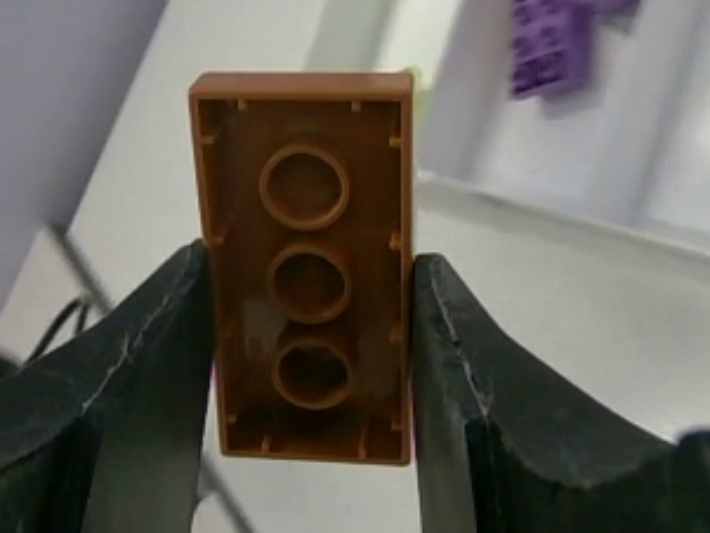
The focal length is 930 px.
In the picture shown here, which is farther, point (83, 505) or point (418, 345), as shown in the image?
point (418, 345)

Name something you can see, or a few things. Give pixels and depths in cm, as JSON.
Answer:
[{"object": "brown brick", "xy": [305, 267], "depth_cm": 14.2}]

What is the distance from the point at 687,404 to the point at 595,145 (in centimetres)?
11.4

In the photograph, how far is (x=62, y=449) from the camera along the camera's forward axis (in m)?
0.074

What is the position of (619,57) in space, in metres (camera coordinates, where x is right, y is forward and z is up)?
(0.114, 0.392, 0.090)

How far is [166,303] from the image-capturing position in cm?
11.7

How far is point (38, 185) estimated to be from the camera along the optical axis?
2.755 feet

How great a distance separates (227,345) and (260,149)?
3.2 centimetres

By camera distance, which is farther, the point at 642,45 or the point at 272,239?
the point at 642,45

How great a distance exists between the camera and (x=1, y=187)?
0.825 metres

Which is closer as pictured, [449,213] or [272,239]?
[272,239]

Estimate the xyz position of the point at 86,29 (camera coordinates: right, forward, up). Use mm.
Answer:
(-238, 798, 209)

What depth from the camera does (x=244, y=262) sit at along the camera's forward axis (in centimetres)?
14.3

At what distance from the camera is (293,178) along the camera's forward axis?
5.35 inches

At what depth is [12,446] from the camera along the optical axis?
74 mm

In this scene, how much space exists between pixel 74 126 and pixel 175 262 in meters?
0.745

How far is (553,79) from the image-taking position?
0.391 meters

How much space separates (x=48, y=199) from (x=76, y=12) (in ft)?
0.575
